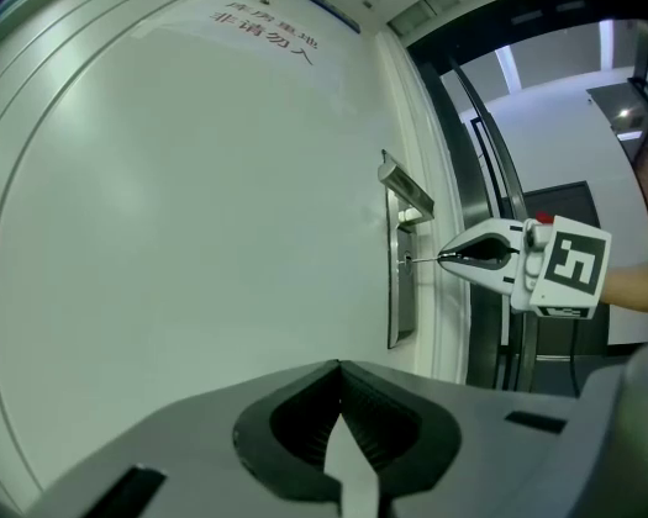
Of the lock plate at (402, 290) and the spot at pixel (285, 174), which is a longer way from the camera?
The lock plate at (402, 290), it's more distant.

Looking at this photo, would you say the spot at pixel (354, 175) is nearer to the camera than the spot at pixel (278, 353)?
no

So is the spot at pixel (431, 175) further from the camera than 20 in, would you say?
no

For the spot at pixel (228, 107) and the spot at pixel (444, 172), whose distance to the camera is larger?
Probably the spot at pixel (444, 172).

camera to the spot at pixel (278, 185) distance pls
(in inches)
The depth is 7.1 in.

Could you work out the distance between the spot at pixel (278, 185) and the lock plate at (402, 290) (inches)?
Estimated: 8.8 in.

